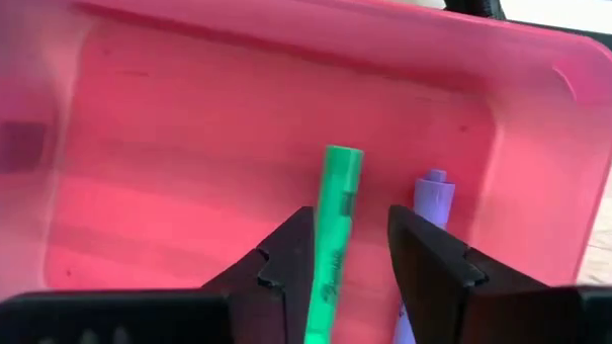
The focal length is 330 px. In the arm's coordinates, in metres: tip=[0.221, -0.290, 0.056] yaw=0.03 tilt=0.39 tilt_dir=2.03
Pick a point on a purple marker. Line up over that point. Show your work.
Purple marker: pixel (428, 204)
Spot straight below the gripper: (364, 196)
Gap right in the picture ~ 0.030 m
Gap up in the picture ~ -0.001 m
Picture right, in the arm's axes = (cos(yaw), sin(yaw)) = (cos(0.03), sin(0.03)) = (1.000, 0.030)
Picture up, in the arm's axes = (-sin(yaw), cos(yaw)) = (-0.030, 1.000)
Move = gap right * picture right + gap up * picture up = 0.030 * (1.000, 0.030) + (-0.001) * (-0.030, 1.000) = (0.030, 0.000) m
New position = tip + move = (0.221, -0.290) + (0.030, 0.000) = (0.251, -0.290) m
Distance to move = sqrt(0.030**2 + 0.000**2) = 0.030 m
Lined up before moving (within 0.02 m)? 0.030 >= 0.02, so no
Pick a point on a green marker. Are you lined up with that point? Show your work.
Green marker: pixel (337, 237)
Spot straight below the gripper: (364, 196)
Gap right in the picture ~ -0.012 m
Gap up in the picture ~ -0.017 m
Picture right, in the arm's axes = (cos(yaw), sin(yaw)) = (cos(0.03), sin(0.03)) = (1.000, 0.030)
Picture up, in the arm's axes = (-sin(yaw), cos(yaw)) = (-0.030, 1.000)
Move = gap right * picture right + gap up * picture up = -0.012 * (1.000, 0.030) + (-0.017) * (-0.030, 1.000) = (-0.011, -0.017) m
New position = tip + move = (0.221, -0.290) + (-0.011, -0.017) = (0.210, -0.307) m
Distance to move = sqrt((-0.011)**2 + (-0.017)**2) = 0.02025 m
Lined up (within 0.02 m)? 0.02025 >= 0.02, so no
